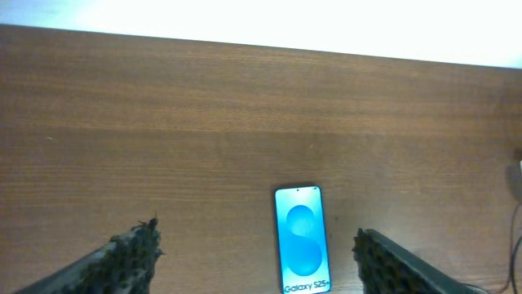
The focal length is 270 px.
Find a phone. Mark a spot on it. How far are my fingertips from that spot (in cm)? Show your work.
Where the fingertips would meet: at (259, 241), depth: about 9.5 cm
Phone: at (299, 216), depth: about 40.2 cm
Forward = object depth - fingertip depth = 40.2 - 9.5 = 30.7 cm
Right of the fingertips: about 5.8 cm
Down from the fingertips: about 7.0 cm
Distance = sqrt(forward^2 + right^2 + down^2) = sqrt(30.7^2 + 5.8^2 + 7.0^2) = 32.0 cm
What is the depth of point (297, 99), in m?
0.443
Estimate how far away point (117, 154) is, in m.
0.375
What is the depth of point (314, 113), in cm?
44.6
